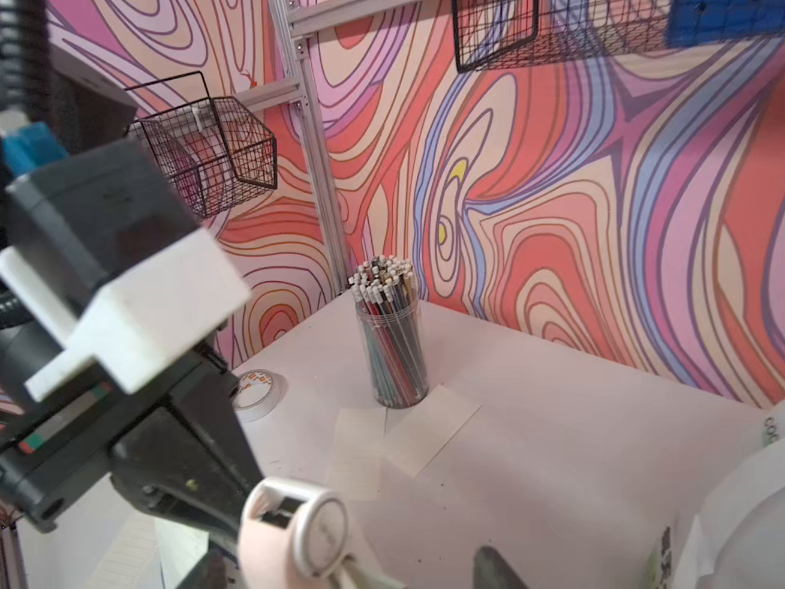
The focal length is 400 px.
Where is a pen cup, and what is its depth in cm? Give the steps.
Pixel: (397, 367)
Edge pixels: (366, 354), (421, 348)
Apparent span = sqrt((421 - 366)**2 + (354 - 348)**2) = 55 px
Real span ~ 7.3 cm
Distance = focal length * real span / apparent span = 400 * 7.3 / 55 = 53.1 cm
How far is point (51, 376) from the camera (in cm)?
12.6
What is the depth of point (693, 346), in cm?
50.4
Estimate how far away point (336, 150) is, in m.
0.775
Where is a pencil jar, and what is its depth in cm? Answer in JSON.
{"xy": [385, 294], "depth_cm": 47.9}
